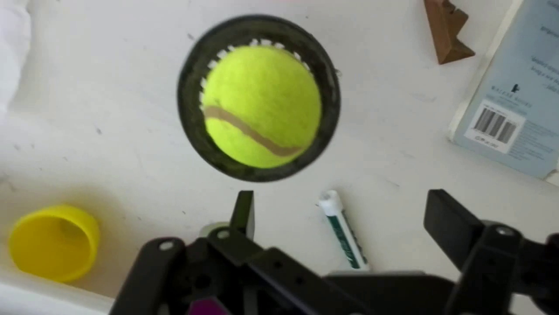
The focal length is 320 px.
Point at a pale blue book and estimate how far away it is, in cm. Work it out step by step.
Location: (513, 100)
Opposite edges: (503, 20), (503, 164)
Apparent size = 164 - 20 = 144 px
Real size ≈ 13.0 cm
Depth = focal length * real size / apparent size = 320 * 13.0 / 144 = 28.9 cm
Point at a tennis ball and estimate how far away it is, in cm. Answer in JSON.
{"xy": [261, 105], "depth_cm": 14.7}
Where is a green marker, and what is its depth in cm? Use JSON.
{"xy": [345, 234], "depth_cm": 31.3}
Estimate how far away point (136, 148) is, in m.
0.268
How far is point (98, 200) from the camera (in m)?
0.275
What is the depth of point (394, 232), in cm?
32.4
